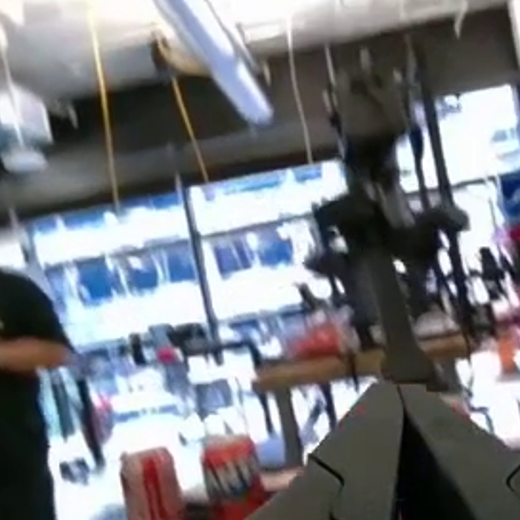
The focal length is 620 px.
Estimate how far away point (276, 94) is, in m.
4.55
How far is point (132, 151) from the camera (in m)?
4.63
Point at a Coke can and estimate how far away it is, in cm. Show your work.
Position in the image: (153, 501)
Edges: (124, 494), (179, 483)
Apparent size = √((179 − 124)² + (494 − 483)²) = 56 px
Actual size ≈ 6.4 cm
Distance from the camera = focal length × actual size / apparent size = 620 × 6.4 / 56 = 70.9 cm
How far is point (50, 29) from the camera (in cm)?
392.2
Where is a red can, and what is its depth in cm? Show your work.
Position in the image: (230, 452)
Edges: (205, 485), (261, 472)
Apparent size = √((261 − 205)² + (485 − 472)²) = 57 px
Actual size ≈ 6.4 cm
Distance from the camera = focal length × actual size / apparent size = 620 × 6.4 / 57 = 69.6 cm
